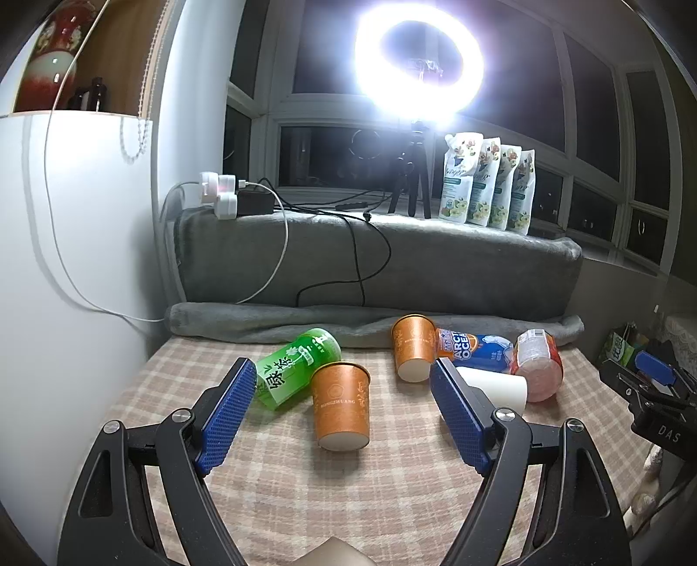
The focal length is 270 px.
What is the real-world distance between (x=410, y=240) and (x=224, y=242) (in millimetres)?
306

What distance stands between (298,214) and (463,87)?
429 mm

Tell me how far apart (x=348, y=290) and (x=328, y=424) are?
24.7 centimetres

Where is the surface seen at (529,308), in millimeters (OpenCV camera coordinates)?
(389, 40, 463)

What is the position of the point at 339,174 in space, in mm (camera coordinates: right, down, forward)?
(-20, -511, 1116)

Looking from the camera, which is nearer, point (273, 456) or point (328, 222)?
point (273, 456)

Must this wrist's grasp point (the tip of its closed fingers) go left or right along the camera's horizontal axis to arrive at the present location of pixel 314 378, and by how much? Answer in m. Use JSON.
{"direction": "left", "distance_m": 0.033}

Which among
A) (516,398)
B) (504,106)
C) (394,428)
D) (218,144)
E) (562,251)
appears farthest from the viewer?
(504,106)

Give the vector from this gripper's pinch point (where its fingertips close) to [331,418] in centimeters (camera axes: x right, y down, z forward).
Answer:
(-1.1, 9.0, 10.9)

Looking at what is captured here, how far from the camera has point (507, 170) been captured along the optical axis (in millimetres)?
522

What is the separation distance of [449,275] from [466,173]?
275 mm

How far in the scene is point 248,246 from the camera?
0.42 metres

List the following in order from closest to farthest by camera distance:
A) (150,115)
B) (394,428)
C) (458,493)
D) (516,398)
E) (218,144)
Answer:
(458,493) → (516,398) → (394,428) → (150,115) → (218,144)

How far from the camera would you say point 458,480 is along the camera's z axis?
21.0cm

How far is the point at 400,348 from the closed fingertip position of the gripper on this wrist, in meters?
0.25

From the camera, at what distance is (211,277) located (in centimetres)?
43.9

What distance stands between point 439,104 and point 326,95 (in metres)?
0.74

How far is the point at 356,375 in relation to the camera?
0.929 ft

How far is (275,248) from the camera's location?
1.376ft

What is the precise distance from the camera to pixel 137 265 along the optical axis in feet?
1.21

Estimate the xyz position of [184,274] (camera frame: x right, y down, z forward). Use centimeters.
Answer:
(-29.3, -2.8, 43.3)

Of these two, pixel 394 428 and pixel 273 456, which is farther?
pixel 394 428

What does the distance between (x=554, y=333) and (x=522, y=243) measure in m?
0.20

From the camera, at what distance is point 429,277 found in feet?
1.44

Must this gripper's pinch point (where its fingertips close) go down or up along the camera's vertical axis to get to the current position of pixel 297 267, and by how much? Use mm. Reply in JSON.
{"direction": "up", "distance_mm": 71}

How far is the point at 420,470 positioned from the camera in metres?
0.23
